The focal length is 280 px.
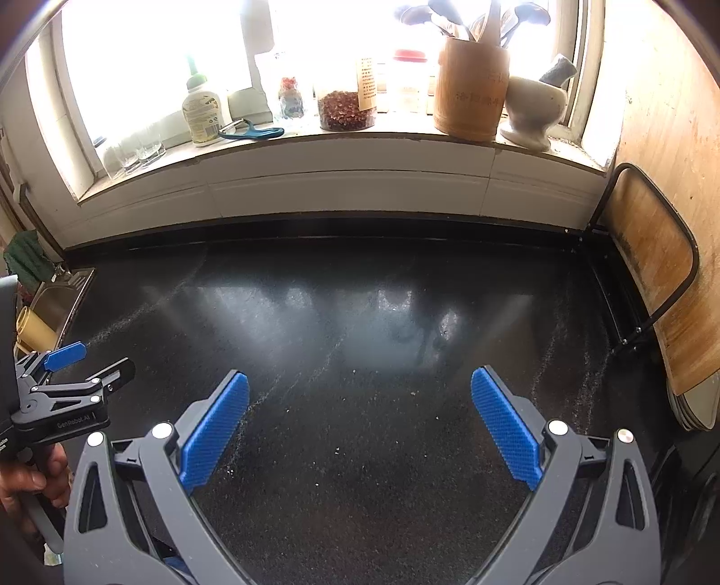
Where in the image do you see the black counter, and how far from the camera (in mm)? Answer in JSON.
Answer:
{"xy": [383, 314], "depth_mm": 358}

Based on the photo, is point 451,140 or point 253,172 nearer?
point 451,140

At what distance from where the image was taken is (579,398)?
10.38 inches

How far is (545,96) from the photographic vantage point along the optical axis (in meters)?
0.221

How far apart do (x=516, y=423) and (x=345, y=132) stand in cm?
36.2

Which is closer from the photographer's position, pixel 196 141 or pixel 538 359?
pixel 538 359

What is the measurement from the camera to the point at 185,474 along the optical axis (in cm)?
5.3

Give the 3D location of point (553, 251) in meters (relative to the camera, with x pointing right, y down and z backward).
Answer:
(0.352, -0.081, -0.415)

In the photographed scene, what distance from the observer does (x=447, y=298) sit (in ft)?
1.208

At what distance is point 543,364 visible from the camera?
0.300 meters

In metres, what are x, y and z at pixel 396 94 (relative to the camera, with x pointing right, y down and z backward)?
(0.051, -0.294, -0.325)

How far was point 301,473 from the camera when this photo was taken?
0.806 feet

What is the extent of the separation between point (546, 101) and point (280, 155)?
1.233 feet

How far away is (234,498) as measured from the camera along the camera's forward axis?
0.732 ft

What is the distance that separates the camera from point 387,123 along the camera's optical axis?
1.087 feet

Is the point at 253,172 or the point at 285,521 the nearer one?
the point at 285,521

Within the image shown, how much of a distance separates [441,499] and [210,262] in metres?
0.492

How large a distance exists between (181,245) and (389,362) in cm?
46.7
